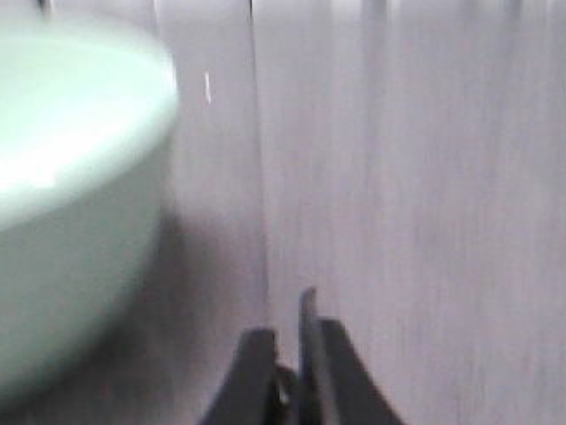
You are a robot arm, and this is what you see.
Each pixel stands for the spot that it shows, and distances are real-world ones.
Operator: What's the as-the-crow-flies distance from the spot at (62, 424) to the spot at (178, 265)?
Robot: 106 millimeters
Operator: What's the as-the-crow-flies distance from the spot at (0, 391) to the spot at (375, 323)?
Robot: 145 millimeters
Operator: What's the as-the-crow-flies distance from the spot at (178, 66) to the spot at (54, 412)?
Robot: 382 millimeters
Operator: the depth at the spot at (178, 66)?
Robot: 646 millimeters
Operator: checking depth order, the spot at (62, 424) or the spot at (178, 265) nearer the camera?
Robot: The spot at (62, 424)
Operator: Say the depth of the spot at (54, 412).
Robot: 310 millimeters
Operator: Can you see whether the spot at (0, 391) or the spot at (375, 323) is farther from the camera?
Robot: The spot at (375, 323)
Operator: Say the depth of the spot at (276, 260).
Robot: 394 millimeters
